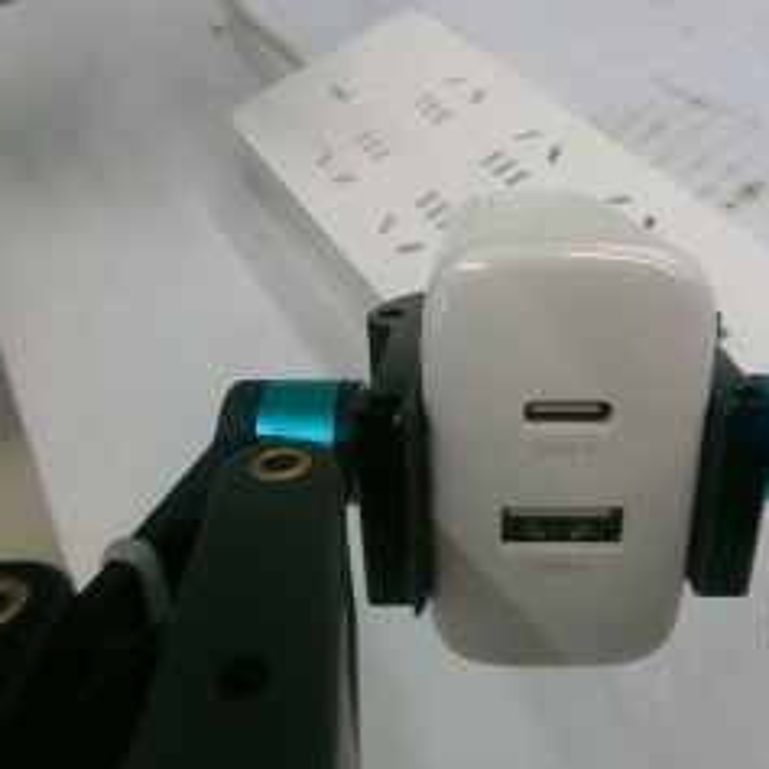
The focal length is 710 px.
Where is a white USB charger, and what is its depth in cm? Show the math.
Pixel: (562, 433)
Edge pixels: (429, 428), (702, 428)
Apparent size = 702 − 429 = 273 px
True size ≈ 3.2 cm
Distance = focal length × true size / apparent size = 710 × 3.2 / 273 = 8.3 cm
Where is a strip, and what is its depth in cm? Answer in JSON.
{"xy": [491, 167], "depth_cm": 21.9}
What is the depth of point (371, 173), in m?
0.228
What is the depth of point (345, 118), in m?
0.246
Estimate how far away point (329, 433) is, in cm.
8.8
